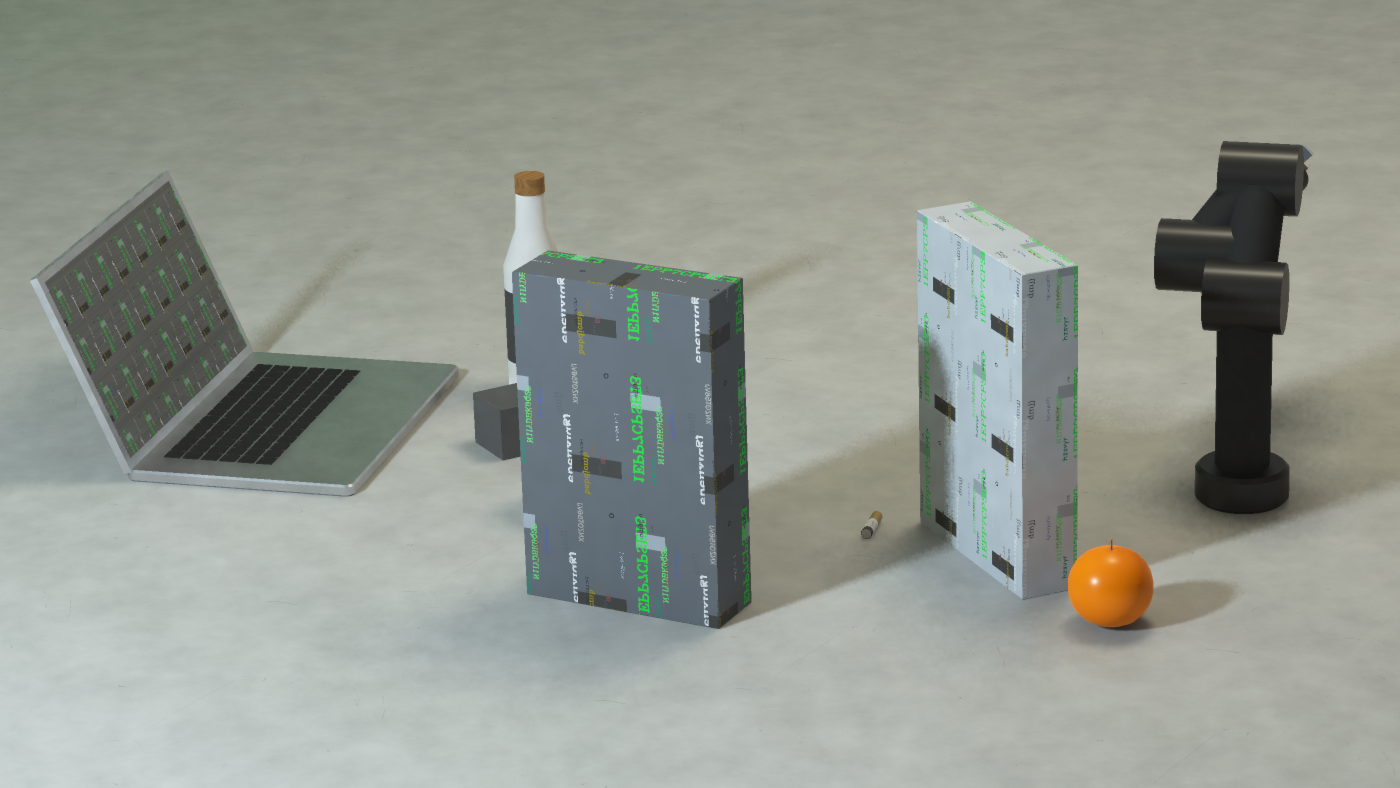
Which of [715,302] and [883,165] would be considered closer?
[715,302]

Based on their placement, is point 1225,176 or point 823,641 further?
point 1225,176

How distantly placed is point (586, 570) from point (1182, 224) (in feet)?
2.14

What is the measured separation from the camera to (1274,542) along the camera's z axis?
149.23 inches

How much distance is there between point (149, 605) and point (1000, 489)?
769 mm

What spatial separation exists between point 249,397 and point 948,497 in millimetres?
792

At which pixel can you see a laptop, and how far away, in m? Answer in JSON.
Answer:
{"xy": [206, 371], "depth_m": 4.209}

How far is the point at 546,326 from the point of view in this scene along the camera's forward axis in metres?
3.62

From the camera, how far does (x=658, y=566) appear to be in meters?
3.65

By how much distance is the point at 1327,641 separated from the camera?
3.58m

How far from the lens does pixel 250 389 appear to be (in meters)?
4.21

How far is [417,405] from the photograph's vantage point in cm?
415.2

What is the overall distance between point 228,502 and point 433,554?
248 millimetres

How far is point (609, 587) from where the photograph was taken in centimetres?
368.4

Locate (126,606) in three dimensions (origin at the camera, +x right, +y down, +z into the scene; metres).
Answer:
(-0.515, 0.191, 3.730)

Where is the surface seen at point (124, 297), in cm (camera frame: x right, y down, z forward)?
(-56.8, -9.5, 410.3)

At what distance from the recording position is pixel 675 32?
5.46 m
